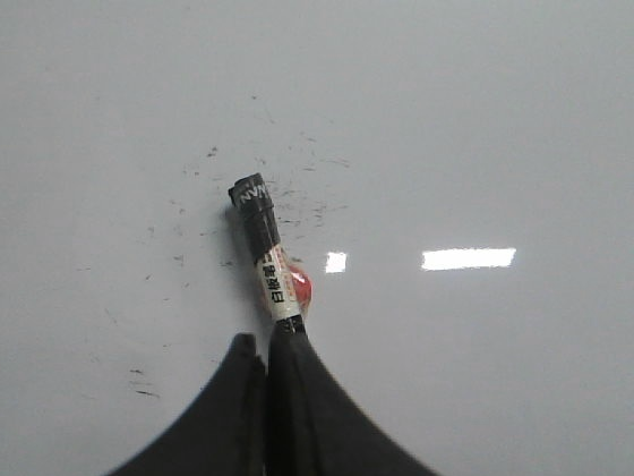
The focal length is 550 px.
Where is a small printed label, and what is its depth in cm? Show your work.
Location: (275, 277)
Edges: (268, 252), (287, 317)
Size in the image = sqrt((287 - 268)^2 + (317 - 252)^2) = 68 px
True size: about 3.4 cm
Distance = focal length * true size / size in the image = 550 * 3.4 / 68 = 27.5 cm
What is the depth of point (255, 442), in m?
0.084
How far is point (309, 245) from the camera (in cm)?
32.2
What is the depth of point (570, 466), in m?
0.309
